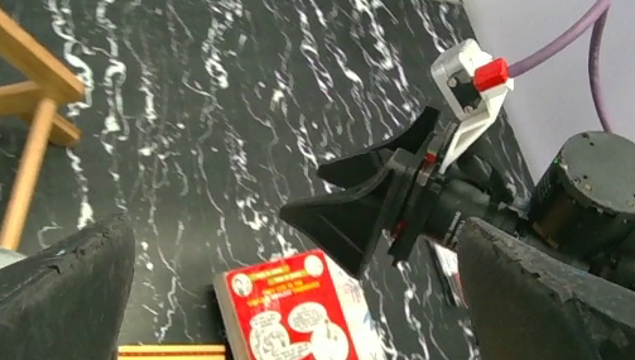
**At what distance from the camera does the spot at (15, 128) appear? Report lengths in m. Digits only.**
0.553

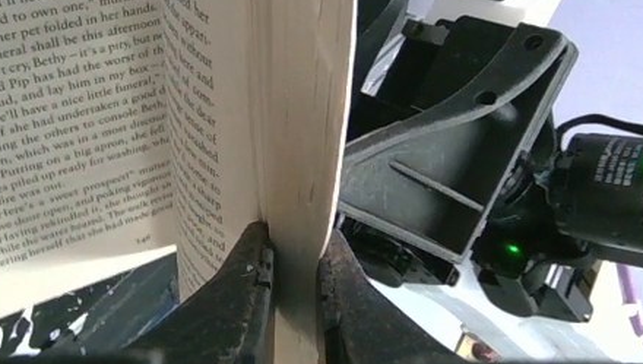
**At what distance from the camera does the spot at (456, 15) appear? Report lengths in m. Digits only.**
0.310

